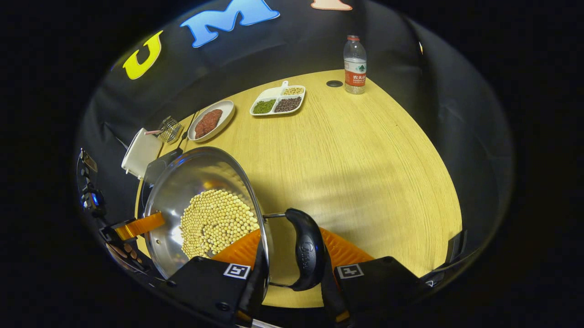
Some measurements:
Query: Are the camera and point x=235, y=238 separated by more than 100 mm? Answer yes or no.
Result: Yes.
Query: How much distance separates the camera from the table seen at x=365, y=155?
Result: Approximately 253 mm.
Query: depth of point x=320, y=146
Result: Somewhere near 289 mm.
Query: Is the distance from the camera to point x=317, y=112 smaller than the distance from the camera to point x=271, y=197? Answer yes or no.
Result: No.
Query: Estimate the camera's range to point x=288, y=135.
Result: I'd estimate 326 mm.
